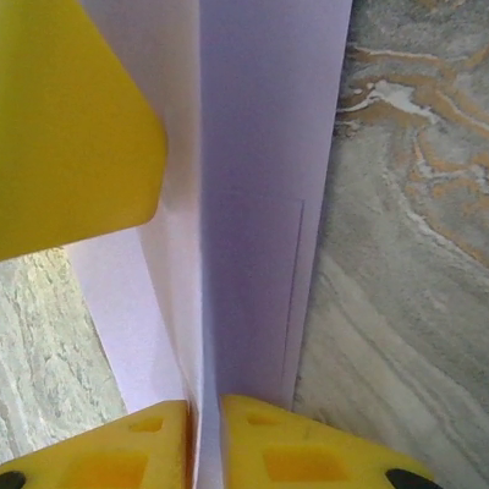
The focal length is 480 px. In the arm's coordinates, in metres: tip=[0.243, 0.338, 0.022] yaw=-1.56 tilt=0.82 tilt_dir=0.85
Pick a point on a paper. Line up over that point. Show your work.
Paper: pixel (273, 130)
Spot straight below the gripper: (210, 419)
Gap right in the picture ≈ 0.018 m
Gap up in the picture ≈ 0.054 m
Picture right, in the arm's axes = (cos(yaw), sin(yaw)) = (cos(-1.56), sin(-1.56)) = (0.011, -1.000)
Picture up, in the arm's axes = (-sin(yaw), cos(yaw)) = (1.000, 0.011)
Move = gap right × picture right + gap up × picture up = 0.018 × (0.011, -1.000) + 0.054 × (1.000, 0.011) = (0.054, -0.017) m
Goal = tip + move = (0.243, 0.338) + (0.054, -0.017) = (0.297, 0.321) m
Distance to move = √(0.054² + (-0.017)²) = 0.057 m
Lined up already (within 0.02 m)? 0.057 ≥ 0.02, so no
